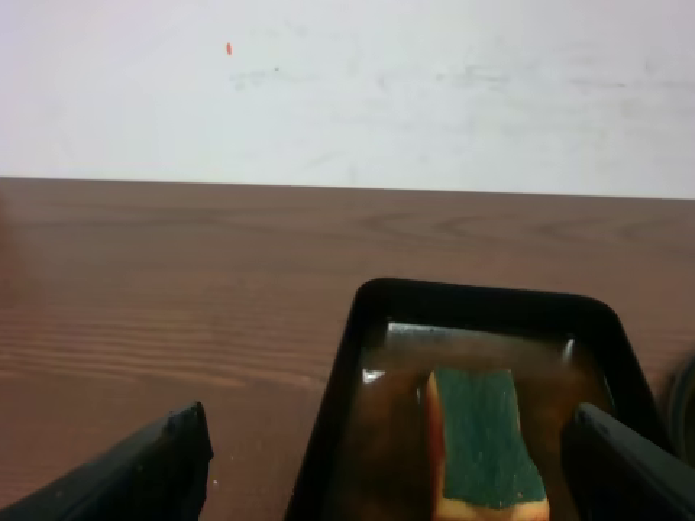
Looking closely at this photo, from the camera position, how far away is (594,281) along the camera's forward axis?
417mm

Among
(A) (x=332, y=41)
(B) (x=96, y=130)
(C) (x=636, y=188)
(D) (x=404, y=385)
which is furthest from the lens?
(B) (x=96, y=130)

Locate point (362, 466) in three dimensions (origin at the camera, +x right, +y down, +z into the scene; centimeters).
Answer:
(0.9, 11.6, 26.4)

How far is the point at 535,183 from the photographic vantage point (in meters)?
0.578

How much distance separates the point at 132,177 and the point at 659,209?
674 millimetres

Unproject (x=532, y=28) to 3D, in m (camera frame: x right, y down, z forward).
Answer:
(0.198, -0.249, 0.486)

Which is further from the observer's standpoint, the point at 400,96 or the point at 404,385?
the point at 400,96

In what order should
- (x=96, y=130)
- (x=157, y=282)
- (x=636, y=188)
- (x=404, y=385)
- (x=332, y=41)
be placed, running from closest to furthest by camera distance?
(x=404, y=385), (x=157, y=282), (x=332, y=41), (x=636, y=188), (x=96, y=130)

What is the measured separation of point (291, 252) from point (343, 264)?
0.188ft

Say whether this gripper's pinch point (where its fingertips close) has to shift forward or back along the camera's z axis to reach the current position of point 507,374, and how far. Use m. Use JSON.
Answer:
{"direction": "forward", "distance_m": 0.186}

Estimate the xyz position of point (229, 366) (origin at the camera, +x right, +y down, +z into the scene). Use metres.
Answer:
(-0.083, 0.075, 0.340)

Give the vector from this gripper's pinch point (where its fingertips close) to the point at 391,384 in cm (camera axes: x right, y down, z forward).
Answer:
(2.3, 5.0, 22.1)

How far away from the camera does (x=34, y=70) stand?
57.9 cm

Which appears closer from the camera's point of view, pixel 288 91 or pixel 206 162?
pixel 288 91

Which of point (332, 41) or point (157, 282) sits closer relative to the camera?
point (157, 282)

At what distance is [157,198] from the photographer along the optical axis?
0.594 m

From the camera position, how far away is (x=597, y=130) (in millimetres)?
533

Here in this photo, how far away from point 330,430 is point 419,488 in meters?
0.058

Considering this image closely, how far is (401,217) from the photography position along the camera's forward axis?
0.536 meters

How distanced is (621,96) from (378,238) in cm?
32.5

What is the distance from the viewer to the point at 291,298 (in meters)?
0.409

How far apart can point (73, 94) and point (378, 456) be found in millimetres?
565

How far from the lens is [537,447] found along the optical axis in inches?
10.55

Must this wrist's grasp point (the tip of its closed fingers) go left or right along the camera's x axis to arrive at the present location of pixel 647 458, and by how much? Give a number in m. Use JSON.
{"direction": "right", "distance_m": 0.037}

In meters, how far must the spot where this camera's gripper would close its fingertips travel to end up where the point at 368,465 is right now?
0.189

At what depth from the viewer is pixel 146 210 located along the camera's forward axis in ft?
1.857

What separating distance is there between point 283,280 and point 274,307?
1.59 inches
